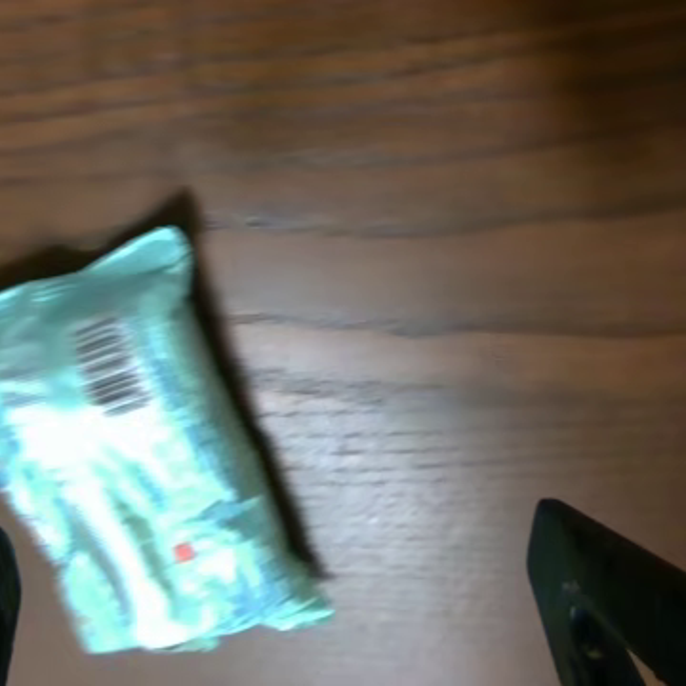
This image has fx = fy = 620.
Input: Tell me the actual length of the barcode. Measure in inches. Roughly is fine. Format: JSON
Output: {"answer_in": 1}
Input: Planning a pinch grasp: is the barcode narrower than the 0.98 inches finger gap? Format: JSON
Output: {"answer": true}
